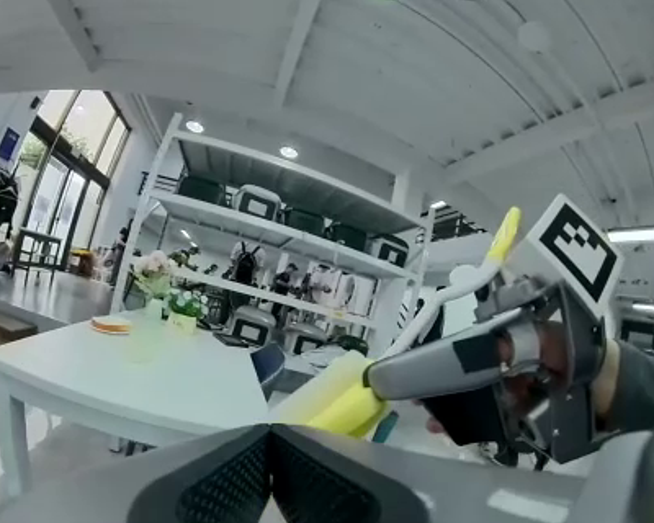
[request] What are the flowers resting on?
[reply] The flowers are on the white table.
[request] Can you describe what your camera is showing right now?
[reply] A bright indoor space with a white table, a white shelving unit behind it, and a hand-held gripper device with a black-and-white square marker on the right.
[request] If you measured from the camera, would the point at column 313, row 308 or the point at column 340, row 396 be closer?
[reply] the point at column 340, row 396
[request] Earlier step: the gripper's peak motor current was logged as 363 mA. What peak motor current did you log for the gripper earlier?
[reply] 363 mA
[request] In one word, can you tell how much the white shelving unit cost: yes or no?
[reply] No
